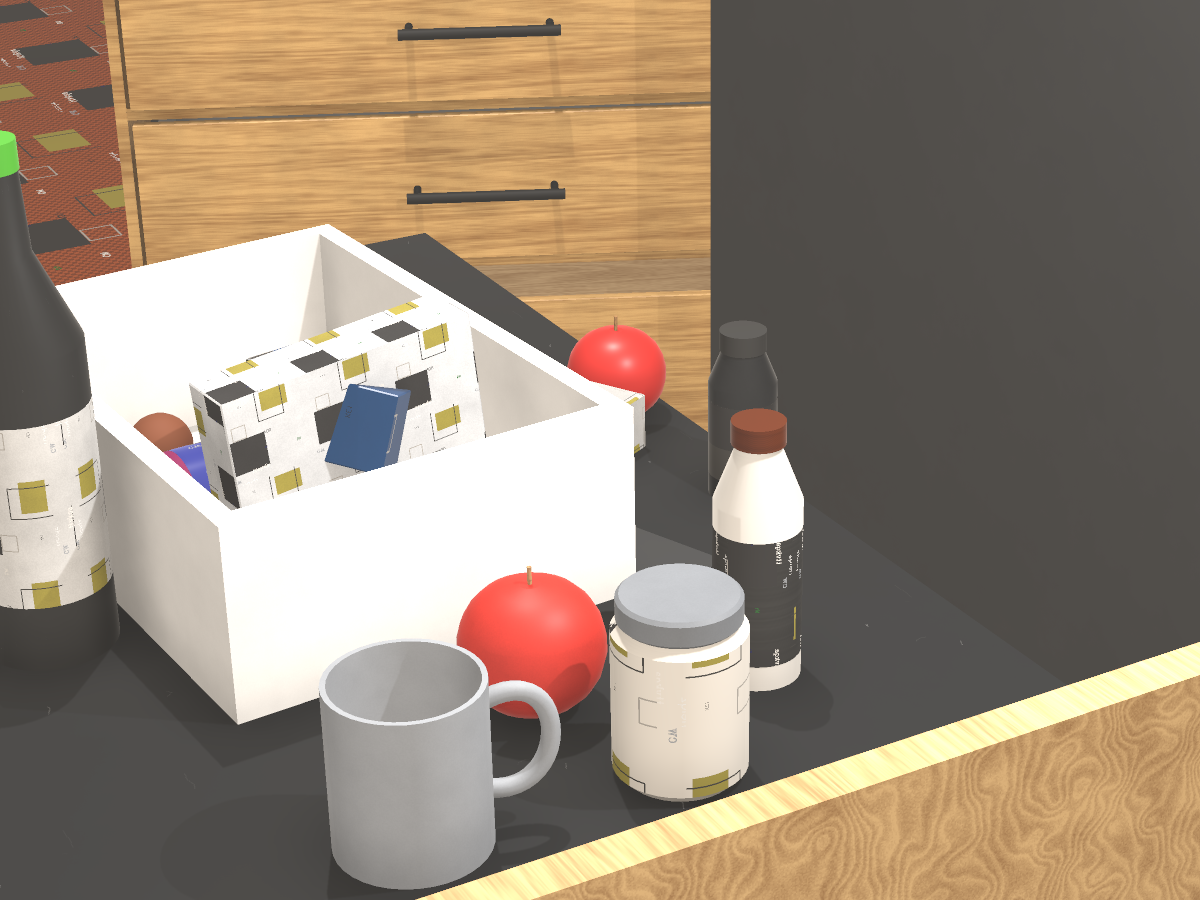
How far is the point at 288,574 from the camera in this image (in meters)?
1.274

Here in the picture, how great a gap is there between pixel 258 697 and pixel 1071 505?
0.708m

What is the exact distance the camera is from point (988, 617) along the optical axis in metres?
1.880

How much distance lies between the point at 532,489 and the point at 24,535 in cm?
28.2

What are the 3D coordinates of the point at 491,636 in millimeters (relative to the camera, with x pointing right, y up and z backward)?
(-57, -98, -1253)

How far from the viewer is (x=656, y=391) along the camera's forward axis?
63.78 inches

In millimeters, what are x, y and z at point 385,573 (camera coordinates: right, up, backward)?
(-118, -68, -1310)

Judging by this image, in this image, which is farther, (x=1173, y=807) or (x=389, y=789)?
(x=389, y=789)

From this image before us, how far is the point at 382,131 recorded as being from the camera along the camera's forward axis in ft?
7.823

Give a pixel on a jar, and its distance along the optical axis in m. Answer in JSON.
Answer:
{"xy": [679, 682], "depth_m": 1.179}

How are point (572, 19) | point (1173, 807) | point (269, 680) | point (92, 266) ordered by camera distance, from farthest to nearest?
point (92, 266) → point (572, 19) → point (269, 680) → point (1173, 807)

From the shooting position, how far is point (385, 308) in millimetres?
1579

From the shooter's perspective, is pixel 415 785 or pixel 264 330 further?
pixel 264 330

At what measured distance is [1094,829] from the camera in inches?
37.47

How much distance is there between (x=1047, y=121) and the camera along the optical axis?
1.675 metres

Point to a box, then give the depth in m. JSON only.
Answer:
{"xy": [305, 391], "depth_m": 1.340}

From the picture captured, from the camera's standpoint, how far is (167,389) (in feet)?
5.299

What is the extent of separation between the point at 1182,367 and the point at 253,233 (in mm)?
1119

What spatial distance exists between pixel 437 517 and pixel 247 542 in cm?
11.5
